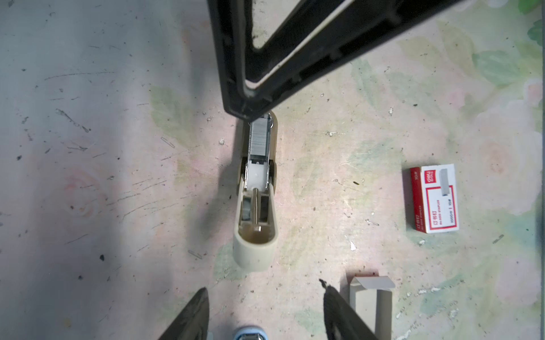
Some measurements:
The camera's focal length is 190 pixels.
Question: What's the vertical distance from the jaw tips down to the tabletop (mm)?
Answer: 64 millimetres

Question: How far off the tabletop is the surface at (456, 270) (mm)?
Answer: 0 millimetres

